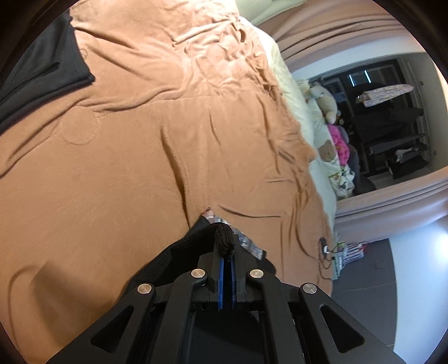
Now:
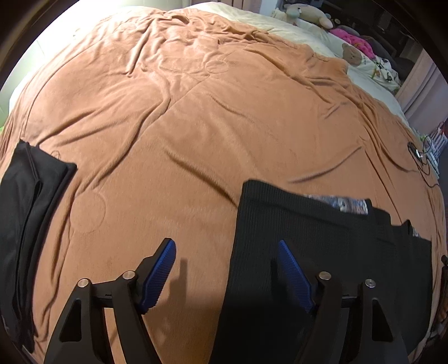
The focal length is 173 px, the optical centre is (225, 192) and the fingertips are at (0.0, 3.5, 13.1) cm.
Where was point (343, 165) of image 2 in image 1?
[260, 219]
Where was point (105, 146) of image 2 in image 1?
[123, 86]
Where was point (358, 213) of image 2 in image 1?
[253, 255]
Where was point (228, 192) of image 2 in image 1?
[185, 186]
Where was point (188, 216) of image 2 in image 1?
[150, 183]
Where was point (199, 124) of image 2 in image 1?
[190, 127]
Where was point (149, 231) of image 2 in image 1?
[120, 176]
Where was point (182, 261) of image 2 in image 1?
[132, 210]
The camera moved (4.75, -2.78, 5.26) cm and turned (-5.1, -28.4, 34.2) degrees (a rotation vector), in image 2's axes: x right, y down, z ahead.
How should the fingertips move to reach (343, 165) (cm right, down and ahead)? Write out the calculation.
Same point in image 1: (260, 219)
Lens distortion: too large to triangulate
Depth ≈ 24.2 cm
Right of the camera ≈ 20.2 cm
Down from the camera ≈ -4.7 cm
From the fingertips = (right, down, depth) − fingertips = (20.2, -4.7, 24.2) − (0.0, 3.5, 13.1) = (20.2, -8.2, 11.1) cm
Between the fingers? no
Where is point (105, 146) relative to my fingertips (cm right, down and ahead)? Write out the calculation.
Same point in image 1: (123, 86)
Lens distortion: too large to triangulate
Depth ≈ 18.4 cm
Right of the camera ≈ -16.1 cm
Down from the camera ≈ -6.2 cm
From the fingertips = (right, down, depth) − fingertips = (-16.1, -6.2, 18.4) − (0.0, 3.5, 13.1) = (-16.1, -9.7, 5.3) cm
Between the fingers? no
